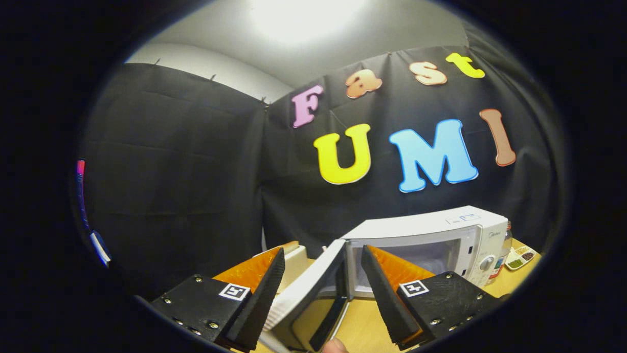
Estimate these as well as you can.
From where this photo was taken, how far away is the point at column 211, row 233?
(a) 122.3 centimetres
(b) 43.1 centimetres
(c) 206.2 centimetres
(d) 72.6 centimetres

d

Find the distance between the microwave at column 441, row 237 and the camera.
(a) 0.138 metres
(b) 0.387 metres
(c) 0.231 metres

c

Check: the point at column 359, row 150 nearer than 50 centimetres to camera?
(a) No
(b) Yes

a

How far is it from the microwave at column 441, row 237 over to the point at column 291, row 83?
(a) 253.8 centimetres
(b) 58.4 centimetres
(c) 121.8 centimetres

a

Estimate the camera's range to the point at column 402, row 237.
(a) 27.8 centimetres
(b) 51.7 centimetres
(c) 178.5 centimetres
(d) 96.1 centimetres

a

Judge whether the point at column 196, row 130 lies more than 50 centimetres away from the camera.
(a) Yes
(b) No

a

